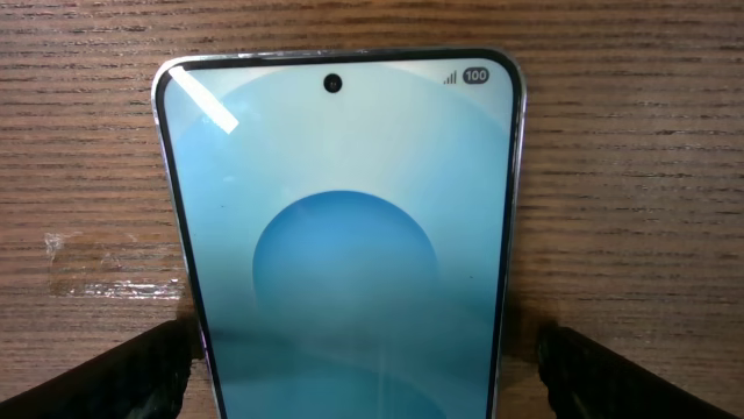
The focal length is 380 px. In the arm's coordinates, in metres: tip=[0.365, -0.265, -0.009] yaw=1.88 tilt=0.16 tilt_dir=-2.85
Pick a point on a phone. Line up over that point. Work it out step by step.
Phone: at (342, 151)
Where the gripper would land: (368, 344)
Error right in the picture ≈ -0.005 m
Error up in the picture ≈ 0.049 m
Picture right, in the arm's axes = (cos(yaw), sin(yaw)) = (cos(1.88), sin(1.88)) = (-0.304, 0.953)
Picture up, in the arm's axes = (-sin(yaw), cos(yaw)) = (-0.953, -0.304)
Move = error right * picture right + error up * picture up = -0.005 * (-0.304, 0.953) + 0.049 * (-0.953, -0.304) = (-0.045, -0.020) m
Target = tip + move = (0.365, -0.265) + (-0.045, -0.020) = (0.320, -0.285) m
Distance to move = sqrt((-0.045)^2 + (-0.020)^2) = 0.049 m
Lined up before moving (within 0.02 m)? 0.049 >= 0.02, so no
